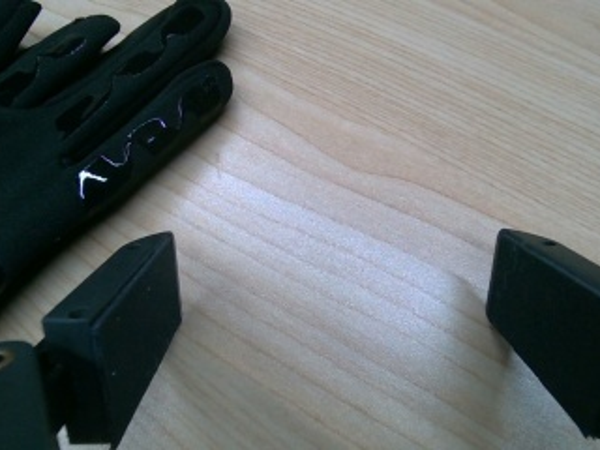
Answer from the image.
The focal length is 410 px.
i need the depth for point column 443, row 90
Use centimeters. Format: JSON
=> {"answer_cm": 14.2}
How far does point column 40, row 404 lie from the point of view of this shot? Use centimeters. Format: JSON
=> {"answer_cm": 4.5}
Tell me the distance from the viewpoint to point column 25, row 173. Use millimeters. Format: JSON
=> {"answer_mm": 113}
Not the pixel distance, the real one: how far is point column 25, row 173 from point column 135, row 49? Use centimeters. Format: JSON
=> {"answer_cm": 5.3}
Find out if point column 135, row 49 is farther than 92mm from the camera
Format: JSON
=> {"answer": true}
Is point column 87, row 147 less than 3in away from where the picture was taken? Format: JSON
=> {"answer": false}
